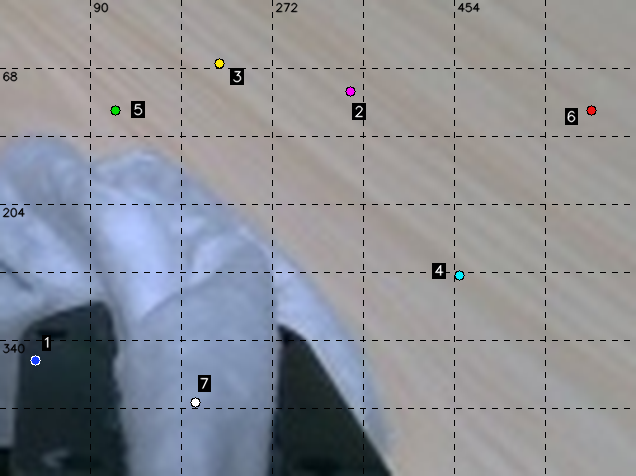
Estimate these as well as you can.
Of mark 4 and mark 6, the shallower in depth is mark 4.
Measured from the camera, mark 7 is 0.087 m away.
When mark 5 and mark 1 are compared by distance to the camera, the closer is mark 1.
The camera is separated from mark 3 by 0.241 m.
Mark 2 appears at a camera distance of 0.245 m.
